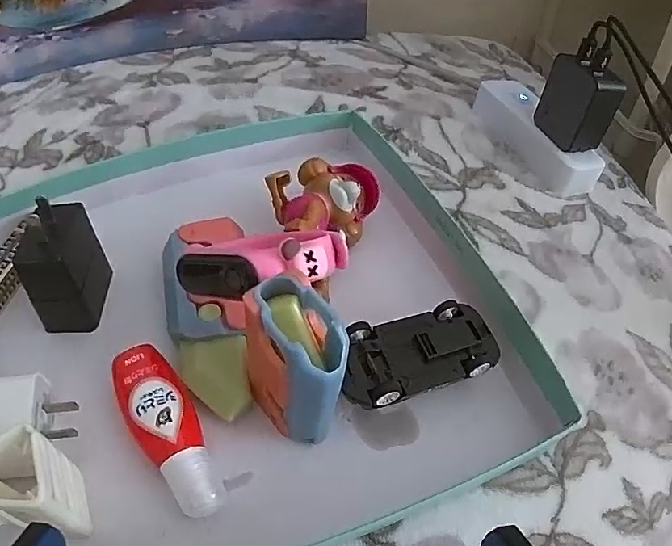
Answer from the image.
Q: The point at (596, 525) is how far from the camera, in millimeters? Just the number.
A: 188
Q: Determine whether the point at (30, 126) or the point at (326, 391) is closer to the camera.
A: point at (326, 391)
Q: Depth-wise, which is further back, the point at (324, 43) or the point at (380, 227)?
A: point at (324, 43)
Q: How far is the point at (326, 391) to the point at (168, 332), in millimeters? Just the number.
A: 103
Q: Find out if the point at (168, 332) is farther than 100 millimeters from the camera
A: yes
Q: Where along the depth axis is the point at (445, 413), counting from the camera, in millimeters? Just the number.
A: 214
